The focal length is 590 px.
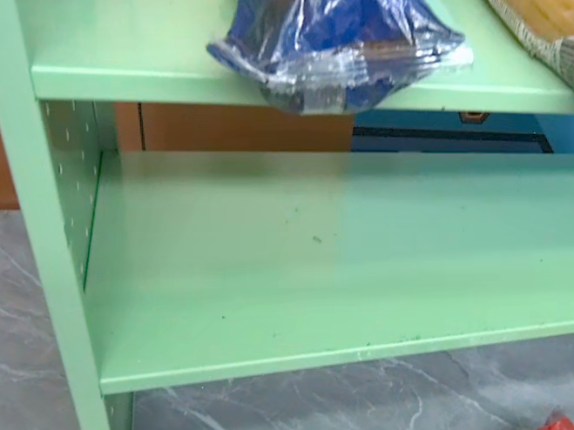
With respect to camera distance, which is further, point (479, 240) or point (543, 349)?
point (543, 349)

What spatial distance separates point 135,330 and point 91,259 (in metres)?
0.060

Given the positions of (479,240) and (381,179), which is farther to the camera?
(381,179)

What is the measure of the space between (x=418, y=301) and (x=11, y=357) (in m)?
0.304

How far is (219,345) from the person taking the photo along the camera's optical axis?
1.072 feet

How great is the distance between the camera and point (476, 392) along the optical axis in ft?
1.504

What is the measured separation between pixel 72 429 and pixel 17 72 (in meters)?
0.285

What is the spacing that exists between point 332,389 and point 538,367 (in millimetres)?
186

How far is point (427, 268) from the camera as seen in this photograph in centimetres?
38.1

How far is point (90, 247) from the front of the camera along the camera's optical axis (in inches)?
15.04

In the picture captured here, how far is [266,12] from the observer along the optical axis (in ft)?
0.655

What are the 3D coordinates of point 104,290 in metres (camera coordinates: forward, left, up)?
(0.356, 0.096, -0.040)

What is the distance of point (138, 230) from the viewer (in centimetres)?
39.5

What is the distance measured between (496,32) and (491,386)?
287 millimetres

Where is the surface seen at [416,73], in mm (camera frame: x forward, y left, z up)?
(191, -43, 44)

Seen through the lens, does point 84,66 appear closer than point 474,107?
Yes

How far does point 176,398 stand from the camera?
0.453m

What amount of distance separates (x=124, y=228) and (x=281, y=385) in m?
0.162

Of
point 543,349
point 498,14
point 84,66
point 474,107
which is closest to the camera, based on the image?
point 84,66

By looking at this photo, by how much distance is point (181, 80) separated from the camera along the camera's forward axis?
22.5 centimetres

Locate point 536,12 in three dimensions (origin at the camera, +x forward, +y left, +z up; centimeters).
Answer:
(26.9, -12.1, 9.3)

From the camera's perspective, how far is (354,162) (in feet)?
1.553

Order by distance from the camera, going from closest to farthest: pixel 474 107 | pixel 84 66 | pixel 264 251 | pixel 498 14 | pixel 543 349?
pixel 84 66 → pixel 474 107 → pixel 498 14 → pixel 264 251 → pixel 543 349
